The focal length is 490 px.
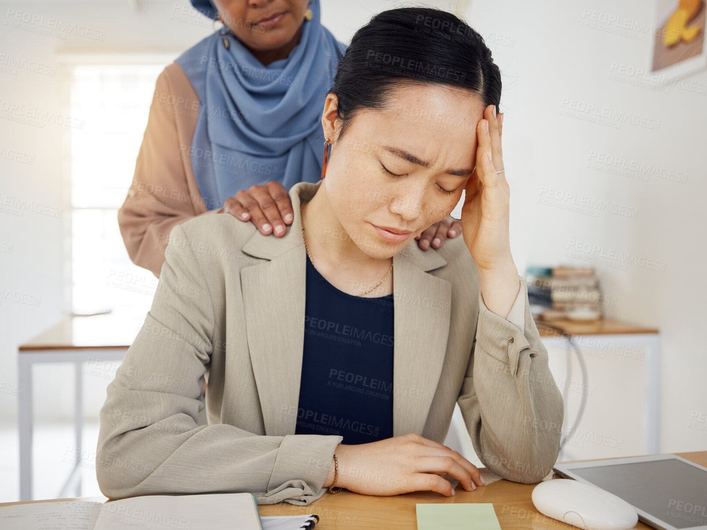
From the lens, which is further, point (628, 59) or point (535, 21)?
point (535, 21)

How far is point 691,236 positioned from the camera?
150 cm

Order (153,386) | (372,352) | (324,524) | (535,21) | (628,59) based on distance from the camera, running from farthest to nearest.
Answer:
(535,21), (628,59), (372,352), (153,386), (324,524)

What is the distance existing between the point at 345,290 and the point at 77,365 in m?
1.32

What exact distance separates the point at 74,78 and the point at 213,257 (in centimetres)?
237

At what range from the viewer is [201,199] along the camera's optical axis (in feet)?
5.41

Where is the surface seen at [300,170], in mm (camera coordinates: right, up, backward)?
(-176, 316, -1643)

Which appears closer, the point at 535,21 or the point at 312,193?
the point at 312,193

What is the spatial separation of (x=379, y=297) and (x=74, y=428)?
2935mm

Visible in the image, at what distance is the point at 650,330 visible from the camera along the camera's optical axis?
167cm

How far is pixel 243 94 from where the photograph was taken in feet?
5.18

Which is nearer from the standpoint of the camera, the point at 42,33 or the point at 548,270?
the point at 548,270

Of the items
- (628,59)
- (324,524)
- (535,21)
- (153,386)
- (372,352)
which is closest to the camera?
(324,524)

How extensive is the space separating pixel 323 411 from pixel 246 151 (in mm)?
967

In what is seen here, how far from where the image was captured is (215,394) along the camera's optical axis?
1.03m

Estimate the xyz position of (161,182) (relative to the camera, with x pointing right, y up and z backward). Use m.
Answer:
(-0.64, 0.28, -1.65)

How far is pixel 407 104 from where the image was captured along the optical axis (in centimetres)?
82

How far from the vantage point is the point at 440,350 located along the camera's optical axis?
98 cm

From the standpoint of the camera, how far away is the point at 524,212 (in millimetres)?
2569

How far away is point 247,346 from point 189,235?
245 millimetres

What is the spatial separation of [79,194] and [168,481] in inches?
106

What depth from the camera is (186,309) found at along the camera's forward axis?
2.90 feet

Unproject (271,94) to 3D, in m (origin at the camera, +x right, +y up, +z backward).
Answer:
(-0.27, 0.55, -1.60)
